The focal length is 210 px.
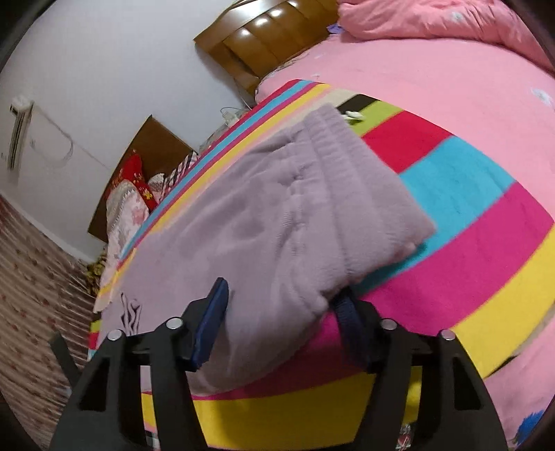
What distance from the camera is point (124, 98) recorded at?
1037 millimetres

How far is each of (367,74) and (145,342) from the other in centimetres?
59.8

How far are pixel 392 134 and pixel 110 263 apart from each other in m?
1.905

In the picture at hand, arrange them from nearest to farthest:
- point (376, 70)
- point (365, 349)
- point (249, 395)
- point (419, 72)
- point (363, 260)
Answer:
point (365, 349) < point (363, 260) < point (249, 395) < point (419, 72) < point (376, 70)

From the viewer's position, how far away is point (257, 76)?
3.586ft

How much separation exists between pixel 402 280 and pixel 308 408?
91 mm

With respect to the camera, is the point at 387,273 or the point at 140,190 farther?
the point at 140,190

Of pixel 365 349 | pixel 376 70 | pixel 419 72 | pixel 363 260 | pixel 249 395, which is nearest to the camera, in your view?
pixel 365 349

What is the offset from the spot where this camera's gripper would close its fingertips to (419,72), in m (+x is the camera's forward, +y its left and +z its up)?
(0.142, -0.284, 0.357)

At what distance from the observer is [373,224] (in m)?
0.093

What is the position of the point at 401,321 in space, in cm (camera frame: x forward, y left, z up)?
(9.0, -6.3, -4.7)

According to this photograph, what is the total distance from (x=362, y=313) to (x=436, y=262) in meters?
0.055

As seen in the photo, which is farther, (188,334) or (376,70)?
(376,70)

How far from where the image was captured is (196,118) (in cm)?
133.0

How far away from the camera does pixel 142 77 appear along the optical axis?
989mm

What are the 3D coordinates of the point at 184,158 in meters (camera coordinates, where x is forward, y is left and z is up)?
(1.483, 0.736, 0.565)

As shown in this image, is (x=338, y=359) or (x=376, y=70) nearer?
(x=338, y=359)

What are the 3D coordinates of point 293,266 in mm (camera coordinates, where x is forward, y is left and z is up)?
(105, -7, -18)

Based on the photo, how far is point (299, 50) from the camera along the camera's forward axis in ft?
3.225

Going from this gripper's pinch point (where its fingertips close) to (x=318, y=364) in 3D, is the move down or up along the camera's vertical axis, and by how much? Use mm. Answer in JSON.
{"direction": "down", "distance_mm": 41}

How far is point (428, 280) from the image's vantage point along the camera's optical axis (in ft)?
0.296

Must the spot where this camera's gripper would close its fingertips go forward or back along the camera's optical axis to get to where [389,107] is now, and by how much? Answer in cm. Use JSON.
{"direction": "forward", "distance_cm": 4.1}

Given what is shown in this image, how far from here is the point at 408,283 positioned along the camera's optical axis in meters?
0.097

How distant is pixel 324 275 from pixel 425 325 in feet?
0.199

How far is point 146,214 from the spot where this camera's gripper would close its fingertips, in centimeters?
133.2

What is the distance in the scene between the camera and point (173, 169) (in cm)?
151.9
